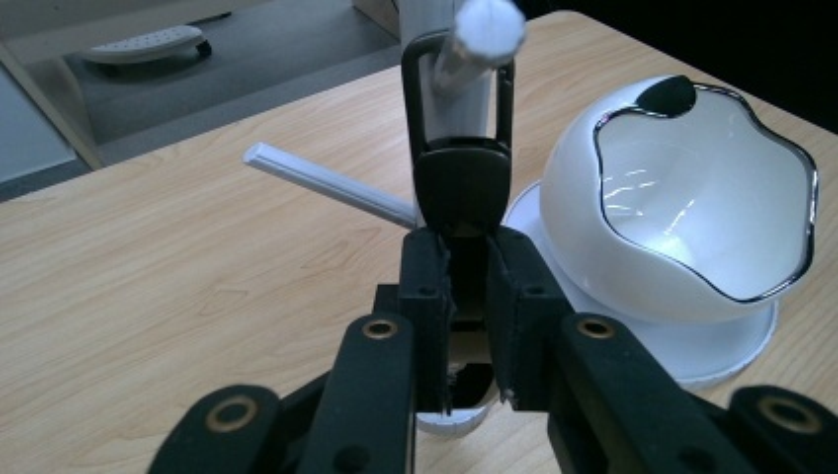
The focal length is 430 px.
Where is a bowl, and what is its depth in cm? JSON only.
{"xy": [692, 198], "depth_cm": 26.7}
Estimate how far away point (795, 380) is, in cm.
23.4
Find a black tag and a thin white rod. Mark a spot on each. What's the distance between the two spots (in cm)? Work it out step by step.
Black tag: pixel (461, 182), depth ≈ 10.6 cm
Thin white rod: pixel (327, 182), depth ≈ 11.7 cm
Gap across the image ≈ 3.6 cm
Depth gap = 11.7 - 10.6 = 1.1 cm
Total distance = √(gap across the image² + depth gap²) = √(3.6² + 1.1²) = 3.8 cm
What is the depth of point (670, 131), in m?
0.255
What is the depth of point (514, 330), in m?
0.081
